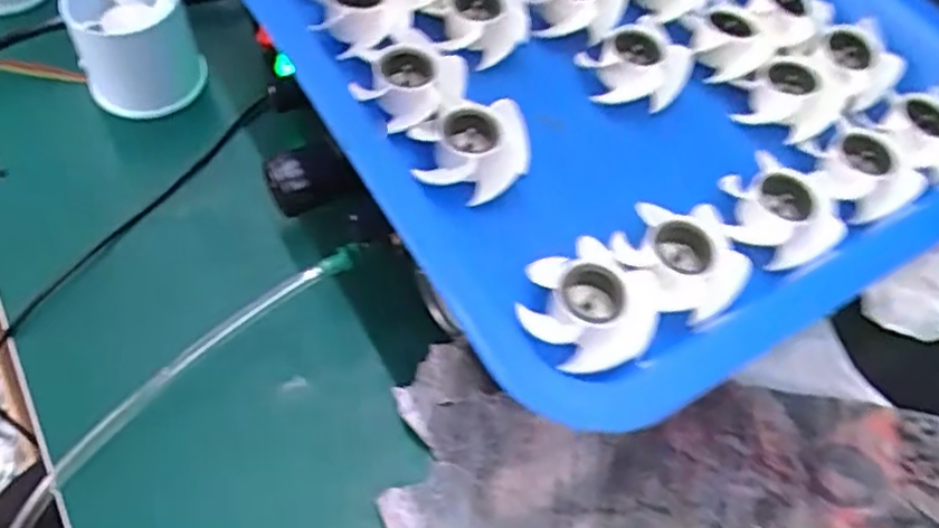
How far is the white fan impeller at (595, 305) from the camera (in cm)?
24.0
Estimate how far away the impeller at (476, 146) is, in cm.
27.3
